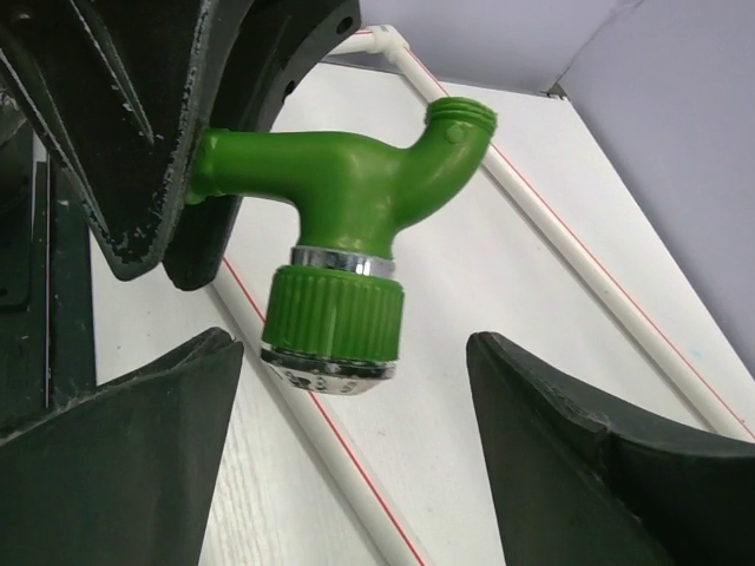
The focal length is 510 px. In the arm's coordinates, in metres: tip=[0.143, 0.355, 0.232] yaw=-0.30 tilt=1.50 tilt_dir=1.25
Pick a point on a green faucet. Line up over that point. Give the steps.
Green faucet: pixel (363, 188)
Where the gripper would land: (231, 505)
Offset right in the image ≈ -0.015 m (measured parallel to the ground, though from here the point appears right of the landing spot)
Offset up in the image ≈ 0.012 m
Image right, in the arm's axes = (cos(yaw), sin(yaw)) = (cos(-0.30), sin(-0.30)) = (0.955, -0.296)
Image up, in the arm's axes = (-sin(yaw), cos(yaw)) = (0.296, 0.955)
Move = offset right × image right + offset up × image up = -0.015 × (0.955, -0.296) + 0.012 × (0.296, 0.955) = (-0.011, 0.016) m
Goal = tip + move = (0.143, 0.355) + (-0.011, 0.016) = (0.132, 0.371) m
Distance to move = √((-0.011)² + 0.016²) = 0.019 m
Lined up before moving (within 0.02 m)? 0.019 < 0.02, so yes
